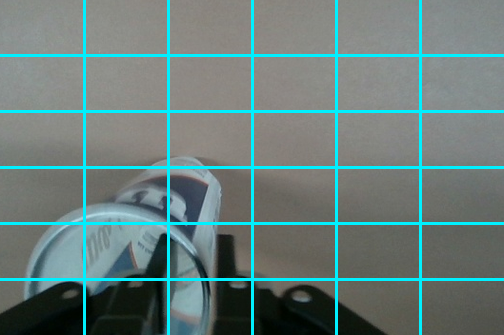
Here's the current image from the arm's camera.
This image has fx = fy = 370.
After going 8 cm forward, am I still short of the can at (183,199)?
no
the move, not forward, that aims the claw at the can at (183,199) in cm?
0.9 to the left, 2.3 up
